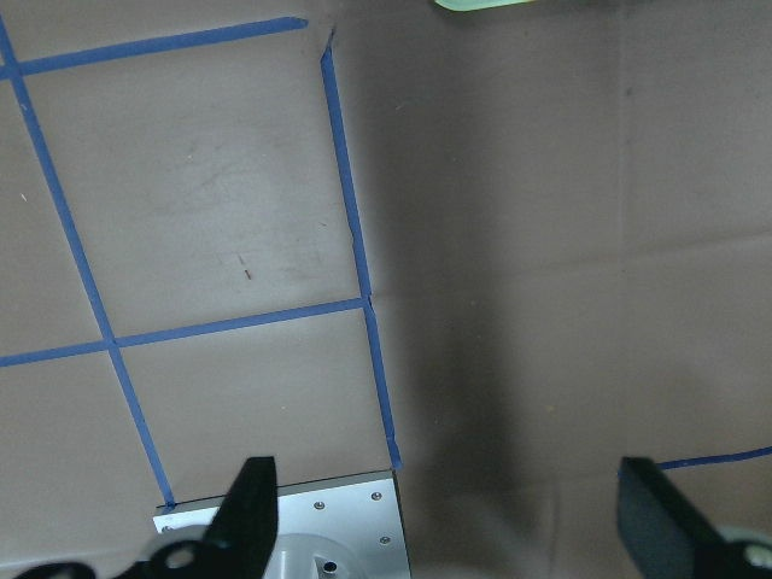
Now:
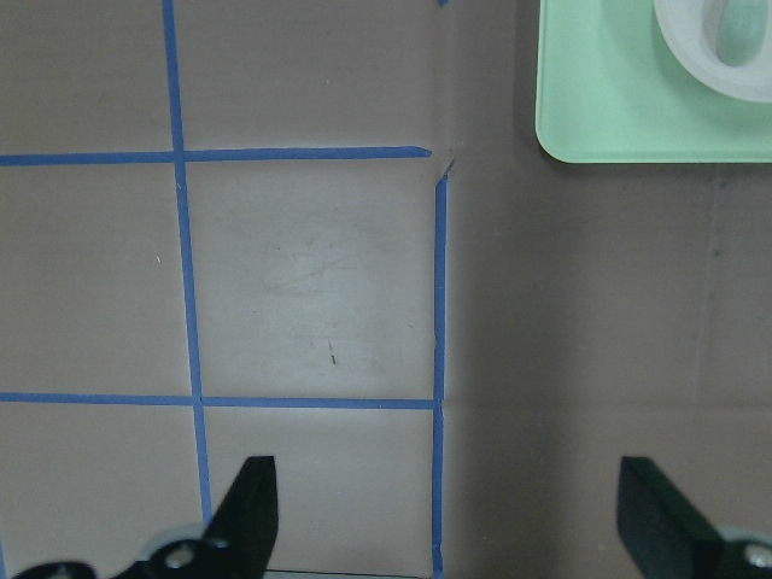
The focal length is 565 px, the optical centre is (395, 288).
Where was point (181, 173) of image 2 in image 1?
[22, 90]
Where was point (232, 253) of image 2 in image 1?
[106, 176]
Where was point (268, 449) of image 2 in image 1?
[202, 380]
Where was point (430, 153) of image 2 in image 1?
[306, 23]
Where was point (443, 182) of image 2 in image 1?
[327, 55]
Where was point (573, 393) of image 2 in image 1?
[502, 265]
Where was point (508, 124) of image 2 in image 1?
out of view
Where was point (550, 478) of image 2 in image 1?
[492, 353]
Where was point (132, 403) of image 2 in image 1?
[39, 359]
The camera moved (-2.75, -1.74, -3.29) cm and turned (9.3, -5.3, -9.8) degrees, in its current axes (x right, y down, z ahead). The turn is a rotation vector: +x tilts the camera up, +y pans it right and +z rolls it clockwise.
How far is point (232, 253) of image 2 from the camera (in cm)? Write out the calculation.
Match in image 1: (106, 176)
Lens distortion: small
Corrected for the turn = (106, 176) rotated by (-9.3, 5.3, 9.8) degrees = (189, 231)
Parallax in x = 189 - 232 = -43 px
Pixels from centre = 189 - 395 = -206 px
Depth = (focal length · move right - pixels from centre · move ahead) / parallax = (565 · (-2.75) - (-206) · (-3.29)) / (-43) = (-1553.75 - 677.74) / (-43) = -2231.49 / (-43) = 51.9 cm
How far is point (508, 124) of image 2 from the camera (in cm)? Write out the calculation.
Match in image 1: out of view, so can't triangulate
Depth ≈ 48.5 cm
